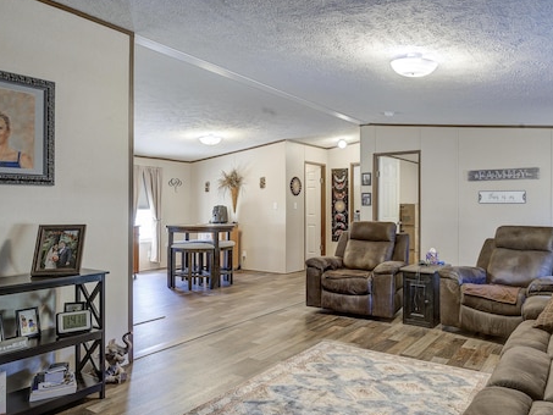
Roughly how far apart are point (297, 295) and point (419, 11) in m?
3.97

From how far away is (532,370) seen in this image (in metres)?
1.90

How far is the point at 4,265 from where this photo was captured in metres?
2.61

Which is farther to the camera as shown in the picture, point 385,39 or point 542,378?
point 385,39

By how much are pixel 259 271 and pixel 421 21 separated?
19.6ft

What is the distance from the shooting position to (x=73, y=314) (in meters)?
2.66

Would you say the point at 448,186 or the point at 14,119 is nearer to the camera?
the point at 14,119

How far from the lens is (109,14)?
9.67 feet

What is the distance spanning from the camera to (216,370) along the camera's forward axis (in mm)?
3073

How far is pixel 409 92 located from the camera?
4.44 m

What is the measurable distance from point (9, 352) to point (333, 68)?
3.10 meters

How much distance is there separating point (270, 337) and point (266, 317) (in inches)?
28.2

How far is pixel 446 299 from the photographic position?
3970 millimetres

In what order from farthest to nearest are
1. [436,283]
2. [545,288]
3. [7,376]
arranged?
[436,283], [545,288], [7,376]

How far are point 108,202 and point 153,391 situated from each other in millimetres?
1307

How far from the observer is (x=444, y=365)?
3.08 metres

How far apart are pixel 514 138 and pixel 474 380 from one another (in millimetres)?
3938

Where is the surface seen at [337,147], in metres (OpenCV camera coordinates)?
(1.23, -1.20, 8.68)

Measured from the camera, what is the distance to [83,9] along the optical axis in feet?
9.48

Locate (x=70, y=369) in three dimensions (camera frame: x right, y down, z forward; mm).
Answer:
(-1318, 1041, 2864)

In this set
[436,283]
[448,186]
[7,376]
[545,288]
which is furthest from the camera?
[448,186]

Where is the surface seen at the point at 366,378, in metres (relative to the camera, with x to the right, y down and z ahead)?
(0.61, 1.15, 2.85)

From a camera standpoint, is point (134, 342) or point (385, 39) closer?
point (385, 39)
